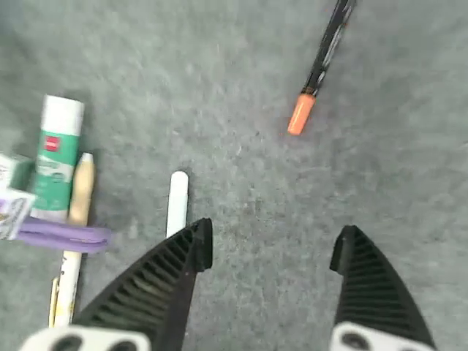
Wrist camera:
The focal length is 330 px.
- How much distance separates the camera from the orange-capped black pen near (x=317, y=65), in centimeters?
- Close to 22.2 cm.
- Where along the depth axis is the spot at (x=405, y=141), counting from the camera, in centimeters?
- It's 23.3 cm away.
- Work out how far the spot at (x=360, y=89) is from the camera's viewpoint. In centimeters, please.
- About 22.9 cm from the camera.
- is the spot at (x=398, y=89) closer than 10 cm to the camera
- no
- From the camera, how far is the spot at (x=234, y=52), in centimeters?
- Roughly 22.2 cm.
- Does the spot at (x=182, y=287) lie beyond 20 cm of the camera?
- no
